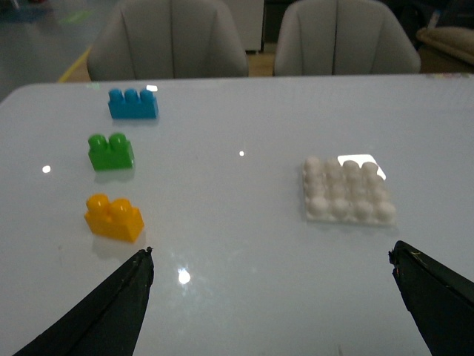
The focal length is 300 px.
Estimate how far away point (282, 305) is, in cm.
33.5
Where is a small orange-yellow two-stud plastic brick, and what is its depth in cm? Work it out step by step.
Position in the image: (115, 220)
Endpoints: (87, 211), (144, 224)
Apparent size = sqrt((144 - 87)^2 + (224 - 211)^2) = 58 px
Real size ≈ 7.2 cm
Distance from the camera = focal length * real size / apparent size = 300 * 7.2 / 58 = 37.2 cm
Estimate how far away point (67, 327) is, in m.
0.066
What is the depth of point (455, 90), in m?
0.815
